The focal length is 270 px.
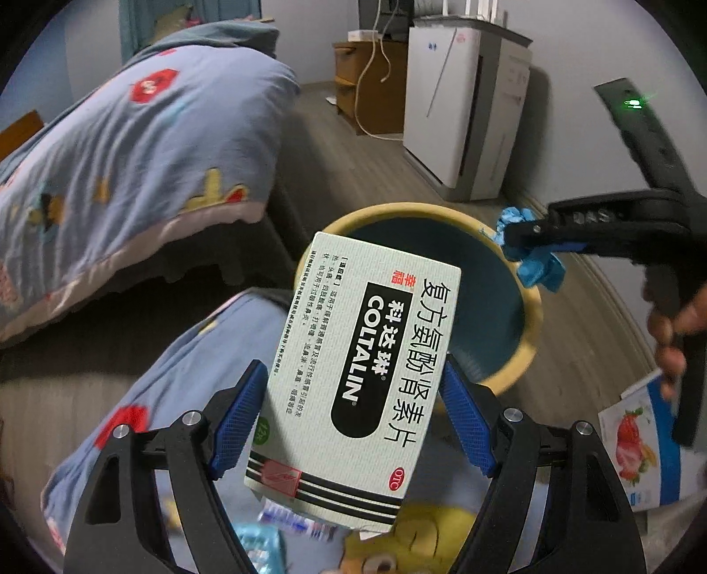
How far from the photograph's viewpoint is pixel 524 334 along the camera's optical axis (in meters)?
0.23

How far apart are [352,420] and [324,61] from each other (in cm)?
294.7

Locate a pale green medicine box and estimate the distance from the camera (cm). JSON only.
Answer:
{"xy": [354, 375], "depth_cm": 10.1}

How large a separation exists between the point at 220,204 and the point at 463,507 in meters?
0.34

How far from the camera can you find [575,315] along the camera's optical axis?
53.2 centimetres

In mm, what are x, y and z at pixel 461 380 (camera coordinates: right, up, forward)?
(40, -33, 92)

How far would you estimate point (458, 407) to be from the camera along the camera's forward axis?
0.294 feet

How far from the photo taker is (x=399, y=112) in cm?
109.7

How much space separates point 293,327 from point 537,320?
0.785 feet

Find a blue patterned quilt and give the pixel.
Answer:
[133,167]

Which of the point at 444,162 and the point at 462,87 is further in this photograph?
the point at 444,162

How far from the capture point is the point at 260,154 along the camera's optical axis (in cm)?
23.8

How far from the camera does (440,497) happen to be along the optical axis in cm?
16.1

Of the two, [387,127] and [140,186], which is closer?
[140,186]

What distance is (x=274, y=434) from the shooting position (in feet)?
0.32

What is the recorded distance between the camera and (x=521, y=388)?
17.23 inches

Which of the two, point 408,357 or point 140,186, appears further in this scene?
point 140,186

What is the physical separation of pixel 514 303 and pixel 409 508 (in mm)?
241

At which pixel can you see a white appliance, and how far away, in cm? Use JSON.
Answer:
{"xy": [446, 105], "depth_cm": 62.0}

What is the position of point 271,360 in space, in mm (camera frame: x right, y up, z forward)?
(-76, -64, 238)

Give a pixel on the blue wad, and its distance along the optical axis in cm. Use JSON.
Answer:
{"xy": [530, 251], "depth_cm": 16.9}
